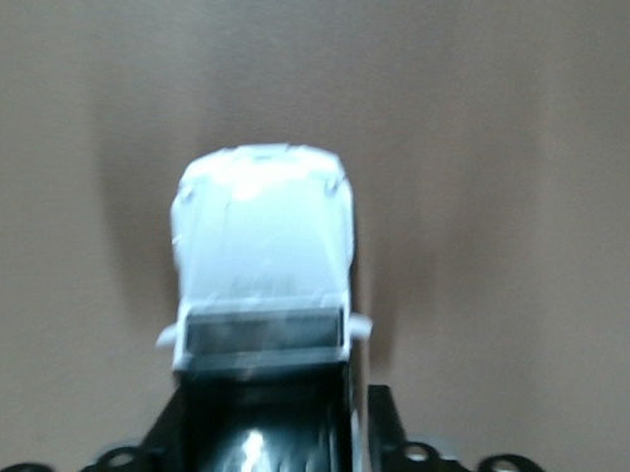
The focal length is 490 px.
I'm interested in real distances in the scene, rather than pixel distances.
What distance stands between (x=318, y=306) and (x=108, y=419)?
94mm

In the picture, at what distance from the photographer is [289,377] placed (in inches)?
5.15

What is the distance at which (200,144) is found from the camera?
158 mm

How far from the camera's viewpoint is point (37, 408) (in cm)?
17.1

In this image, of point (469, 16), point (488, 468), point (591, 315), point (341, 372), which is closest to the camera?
point (488, 468)

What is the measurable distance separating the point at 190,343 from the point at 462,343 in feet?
0.317

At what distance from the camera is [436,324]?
17.3 cm

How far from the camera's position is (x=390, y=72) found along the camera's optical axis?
156mm

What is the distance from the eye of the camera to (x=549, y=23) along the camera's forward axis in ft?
0.511

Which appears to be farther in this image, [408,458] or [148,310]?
[148,310]

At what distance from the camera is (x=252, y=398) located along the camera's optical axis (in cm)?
13.0

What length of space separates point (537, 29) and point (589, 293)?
0.093m

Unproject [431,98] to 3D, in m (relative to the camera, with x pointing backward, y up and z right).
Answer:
(-0.158, 0.045, 0.038)

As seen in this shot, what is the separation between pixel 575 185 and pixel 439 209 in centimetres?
4.8

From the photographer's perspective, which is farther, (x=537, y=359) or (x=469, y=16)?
(x=537, y=359)

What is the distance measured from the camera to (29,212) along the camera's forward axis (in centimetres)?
15.9

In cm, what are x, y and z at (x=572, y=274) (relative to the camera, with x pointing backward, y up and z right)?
(-17.2, -1.4, 9.2)

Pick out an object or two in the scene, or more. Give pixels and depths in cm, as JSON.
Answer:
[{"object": "jeep toy", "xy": [265, 265], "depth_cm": 14.0}]
